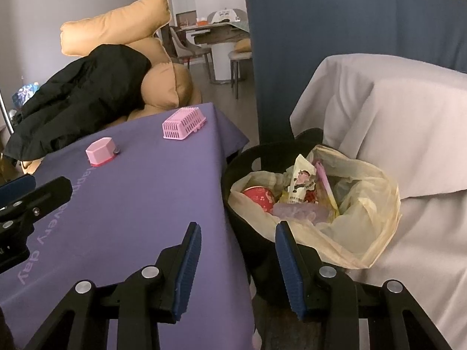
1. Which has the larger depth value, the pale bag at (352,242) or the smooth pink hexagonal box at (103,150)?
The smooth pink hexagonal box
2. Say the depth of the pink slatted plastic basket at (186,121).
42.4 cm
3. From end to end, how long is the pink slatted plastic basket at (186,121)?
9.0 cm
